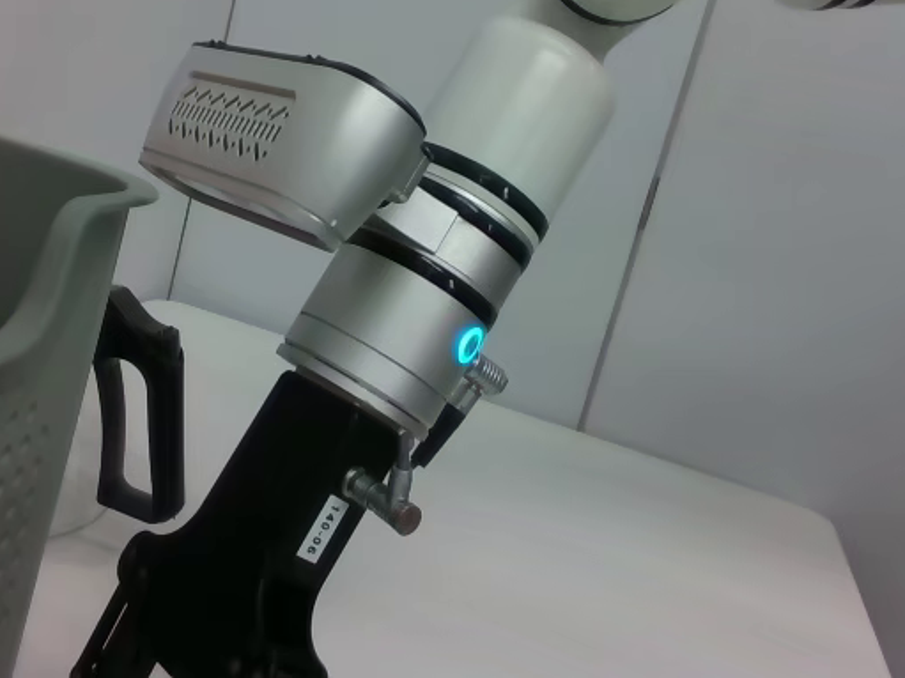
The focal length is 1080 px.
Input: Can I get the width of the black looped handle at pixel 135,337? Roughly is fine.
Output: 4 cm
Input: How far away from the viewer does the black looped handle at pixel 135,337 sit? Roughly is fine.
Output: 49 cm
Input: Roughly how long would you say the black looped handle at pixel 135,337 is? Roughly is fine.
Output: 10 cm
